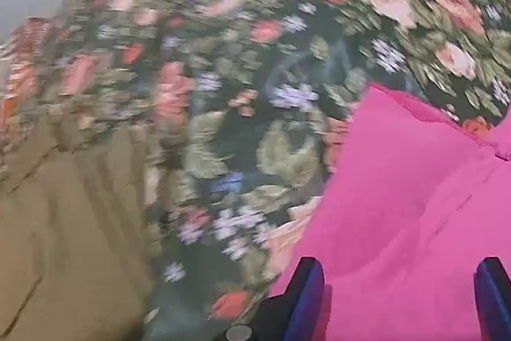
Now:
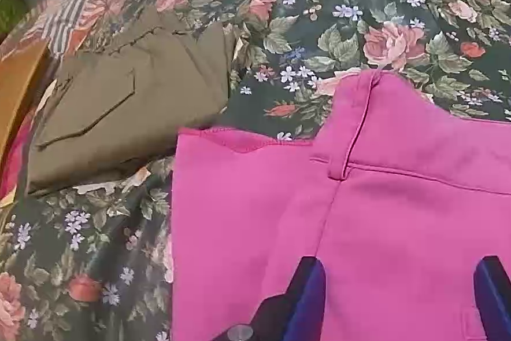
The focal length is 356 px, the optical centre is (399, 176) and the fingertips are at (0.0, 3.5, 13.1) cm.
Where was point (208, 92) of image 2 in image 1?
[125, 277]
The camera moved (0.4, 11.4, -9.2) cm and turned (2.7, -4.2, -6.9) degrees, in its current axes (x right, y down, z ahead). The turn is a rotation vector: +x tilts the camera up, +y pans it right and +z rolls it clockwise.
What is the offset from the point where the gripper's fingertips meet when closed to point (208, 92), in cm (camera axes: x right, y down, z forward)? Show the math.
In image 1: (125, 277)
Lens distortion: too large to triangulate
Depth ≈ 25.5 cm
Right of the camera ≈ -15.6 cm
Down from the camera ≈ -6.8 cm
Offset = (right, down, depth) - fingertips = (-15.6, -6.8, 25.5) - (0.0, 3.5, 13.1) = (-15.6, -10.3, 12.4) cm
Between the fingers? no
